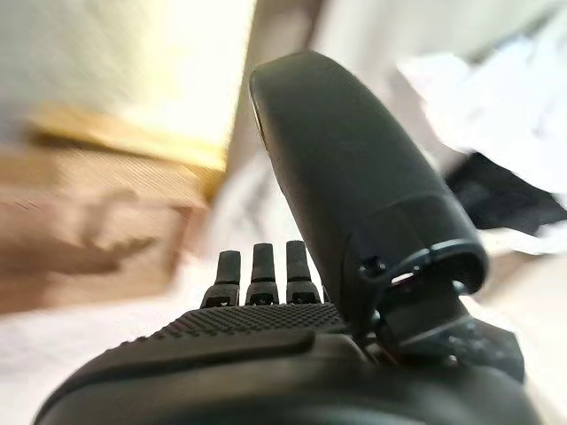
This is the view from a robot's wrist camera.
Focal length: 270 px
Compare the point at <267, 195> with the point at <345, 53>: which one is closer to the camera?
The point at <345, 53>
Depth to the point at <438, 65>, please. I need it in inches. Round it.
Around 12 inches
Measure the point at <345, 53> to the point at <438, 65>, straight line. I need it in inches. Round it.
Around 4 inches
